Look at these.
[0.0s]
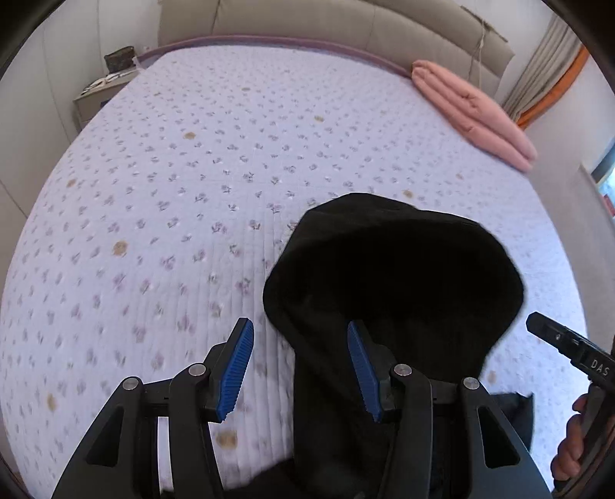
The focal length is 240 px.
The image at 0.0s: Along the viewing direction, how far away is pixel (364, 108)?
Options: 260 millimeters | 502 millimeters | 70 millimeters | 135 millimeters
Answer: 502 millimeters
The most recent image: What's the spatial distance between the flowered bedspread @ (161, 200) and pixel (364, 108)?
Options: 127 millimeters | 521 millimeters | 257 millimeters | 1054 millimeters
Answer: 521 millimeters
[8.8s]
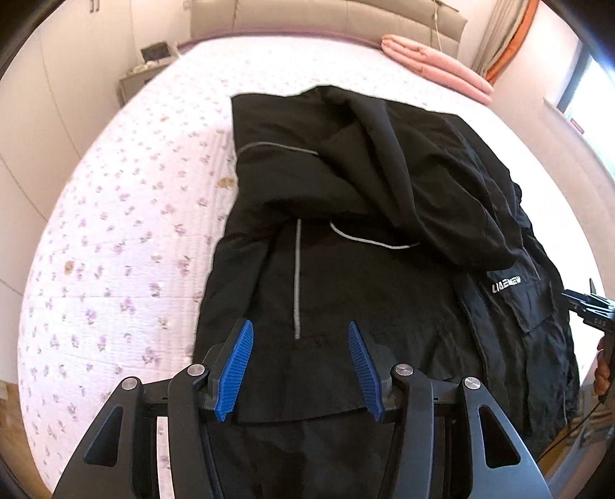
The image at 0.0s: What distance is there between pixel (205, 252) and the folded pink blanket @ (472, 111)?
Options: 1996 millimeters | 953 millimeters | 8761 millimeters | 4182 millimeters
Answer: 953 millimeters
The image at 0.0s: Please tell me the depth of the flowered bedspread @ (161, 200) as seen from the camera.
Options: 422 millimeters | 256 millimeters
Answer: 256 millimeters
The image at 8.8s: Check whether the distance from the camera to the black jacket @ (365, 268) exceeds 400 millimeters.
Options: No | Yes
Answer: No
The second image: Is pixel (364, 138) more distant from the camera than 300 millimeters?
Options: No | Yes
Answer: No
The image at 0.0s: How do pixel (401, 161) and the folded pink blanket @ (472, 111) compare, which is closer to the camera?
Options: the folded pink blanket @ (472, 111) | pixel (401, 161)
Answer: pixel (401, 161)
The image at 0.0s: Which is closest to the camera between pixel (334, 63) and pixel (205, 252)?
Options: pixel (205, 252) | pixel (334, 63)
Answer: pixel (205, 252)
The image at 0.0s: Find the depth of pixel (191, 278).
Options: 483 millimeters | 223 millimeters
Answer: 223 millimeters
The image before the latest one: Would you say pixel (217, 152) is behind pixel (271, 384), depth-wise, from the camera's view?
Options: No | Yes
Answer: Yes
